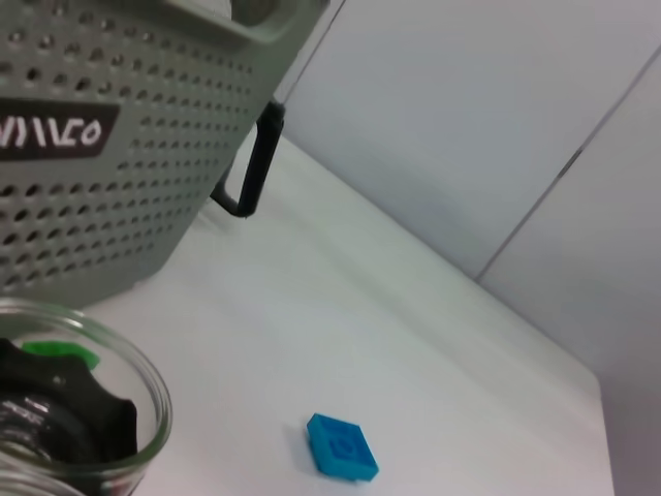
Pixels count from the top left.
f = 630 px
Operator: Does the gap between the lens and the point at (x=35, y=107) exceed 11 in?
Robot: no
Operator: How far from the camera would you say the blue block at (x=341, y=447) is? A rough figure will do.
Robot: 13 in
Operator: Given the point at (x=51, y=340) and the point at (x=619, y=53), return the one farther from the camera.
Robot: the point at (x=619, y=53)
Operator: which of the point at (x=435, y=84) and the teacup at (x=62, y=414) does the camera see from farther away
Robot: the point at (x=435, y=84)
